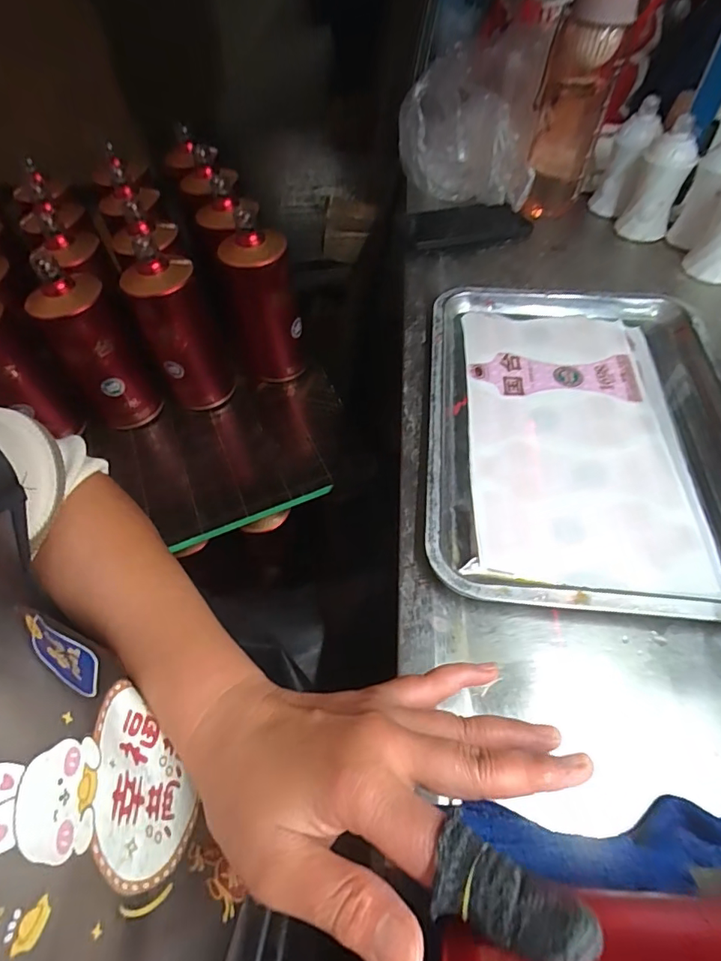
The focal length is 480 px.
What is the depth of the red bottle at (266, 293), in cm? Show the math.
Opposite edges: (242, 203), (276, 383)
True size ≈ 23.1 cm
Size in pixels = √((276 − 242)² + (383 − 203)²) = 183 px
Depth = focal length × true size / size in pixels = 480 × 23.1 / 183 = 60.6 cm
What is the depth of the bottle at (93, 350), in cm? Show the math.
Opposite edges: (32, 253), (149, 423)
True size ≈ 24.9 cm
Size in pixels = √((149 − 32)² + (423 − 253)²) = 206 px
Depth = focal length × true size / size in pixels = 480 × 24.9 / 206 = 58.0 cm
